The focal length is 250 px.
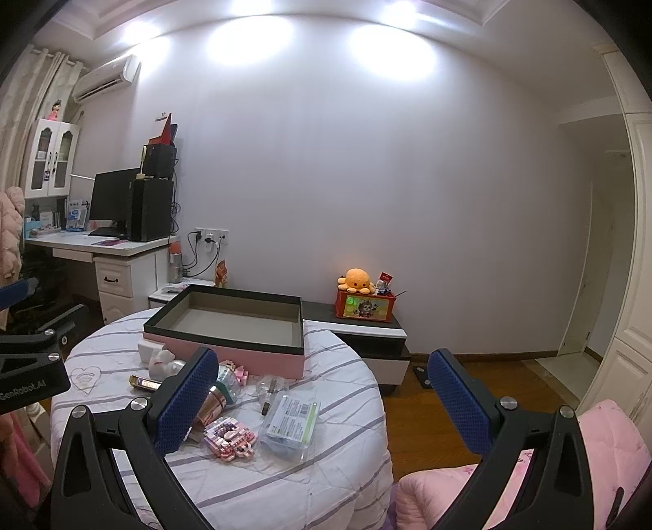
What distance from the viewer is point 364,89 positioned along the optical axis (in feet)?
4.114

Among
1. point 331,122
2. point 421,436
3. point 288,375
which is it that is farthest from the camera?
point 331,122

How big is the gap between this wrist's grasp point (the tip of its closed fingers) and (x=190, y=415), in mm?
75

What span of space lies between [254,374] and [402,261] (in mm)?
1362

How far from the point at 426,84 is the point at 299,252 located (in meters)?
1.493

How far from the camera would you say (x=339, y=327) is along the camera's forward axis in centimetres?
128.0

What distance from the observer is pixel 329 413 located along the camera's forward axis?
1.015 ft

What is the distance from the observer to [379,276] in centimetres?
157.0

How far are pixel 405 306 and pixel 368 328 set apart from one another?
1.468ft

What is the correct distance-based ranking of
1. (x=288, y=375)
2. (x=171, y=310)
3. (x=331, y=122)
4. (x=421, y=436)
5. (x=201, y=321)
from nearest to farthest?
(x=288, y=375), (x=171, y=310), (x=201, y=321), (x=421, y=436), (x=331, y=122)

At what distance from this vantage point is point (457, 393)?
0.078 meters

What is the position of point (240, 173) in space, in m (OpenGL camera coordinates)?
(-0.492, 0.645, -1.384)

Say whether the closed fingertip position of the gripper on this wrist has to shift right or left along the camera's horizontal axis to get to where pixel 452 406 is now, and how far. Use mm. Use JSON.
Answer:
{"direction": "right", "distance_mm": 50}

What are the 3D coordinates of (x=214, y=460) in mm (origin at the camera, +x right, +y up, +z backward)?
(-114, -194, -200)

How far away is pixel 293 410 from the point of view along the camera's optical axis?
271 mm

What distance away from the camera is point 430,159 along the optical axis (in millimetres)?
1381

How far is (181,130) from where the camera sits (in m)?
1.281

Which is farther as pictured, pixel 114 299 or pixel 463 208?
pixel 463 208

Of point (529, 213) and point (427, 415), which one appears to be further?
point (529, 213)

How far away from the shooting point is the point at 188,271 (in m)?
1.519

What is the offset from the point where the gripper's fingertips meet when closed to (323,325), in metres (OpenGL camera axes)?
(0.013, -0.198, -1.160)

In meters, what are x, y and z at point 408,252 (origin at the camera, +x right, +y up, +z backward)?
(0.556, 0.176, -1.535)

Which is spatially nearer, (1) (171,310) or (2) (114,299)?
(1) (171,310)

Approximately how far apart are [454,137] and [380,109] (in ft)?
1.796

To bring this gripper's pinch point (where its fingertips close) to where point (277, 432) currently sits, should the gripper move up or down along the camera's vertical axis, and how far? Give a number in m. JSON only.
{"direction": "down", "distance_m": 0.129}

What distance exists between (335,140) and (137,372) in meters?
1.485

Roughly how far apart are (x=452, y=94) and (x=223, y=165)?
1.671 meters
